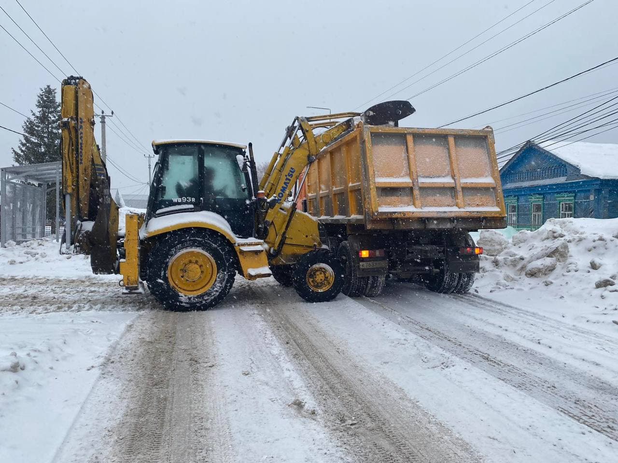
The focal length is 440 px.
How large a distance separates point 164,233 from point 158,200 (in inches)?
22.0

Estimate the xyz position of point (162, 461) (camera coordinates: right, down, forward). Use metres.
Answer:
(-0.89, 1.41, 2.71)

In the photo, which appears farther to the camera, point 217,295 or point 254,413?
point 217,295

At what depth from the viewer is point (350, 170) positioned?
7645 millimetres

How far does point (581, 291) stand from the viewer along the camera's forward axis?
6984 mm

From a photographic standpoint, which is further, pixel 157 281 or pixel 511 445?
pixel 157 281

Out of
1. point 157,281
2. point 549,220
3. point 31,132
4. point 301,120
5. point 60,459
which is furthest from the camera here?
point 31,132

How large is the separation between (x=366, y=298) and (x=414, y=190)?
2.04 m

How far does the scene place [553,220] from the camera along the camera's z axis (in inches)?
455

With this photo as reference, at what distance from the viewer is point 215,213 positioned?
689 centimetres

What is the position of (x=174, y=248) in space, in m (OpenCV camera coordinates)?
(-1.96, 0.24, 6.46)

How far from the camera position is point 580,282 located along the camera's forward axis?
23.8 feet

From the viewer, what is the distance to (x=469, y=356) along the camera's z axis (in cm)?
456

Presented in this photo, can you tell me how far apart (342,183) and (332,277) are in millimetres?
1905

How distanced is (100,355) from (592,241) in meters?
8.50

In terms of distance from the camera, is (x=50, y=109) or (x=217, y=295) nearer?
(x=217, y=295)

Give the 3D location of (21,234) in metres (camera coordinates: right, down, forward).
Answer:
(-11.06, 0.12, 17.06)

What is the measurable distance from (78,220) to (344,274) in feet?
14.1

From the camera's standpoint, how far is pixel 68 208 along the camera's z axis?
910 cm

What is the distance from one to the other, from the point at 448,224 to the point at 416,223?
525 millimetres

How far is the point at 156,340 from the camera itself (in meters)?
5.13

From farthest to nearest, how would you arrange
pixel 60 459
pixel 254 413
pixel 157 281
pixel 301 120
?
1. pixel 301 120
2. pixel 157 281
3. pixel 254 413
4. pixel 60 459

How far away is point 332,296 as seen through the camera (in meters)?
7.23
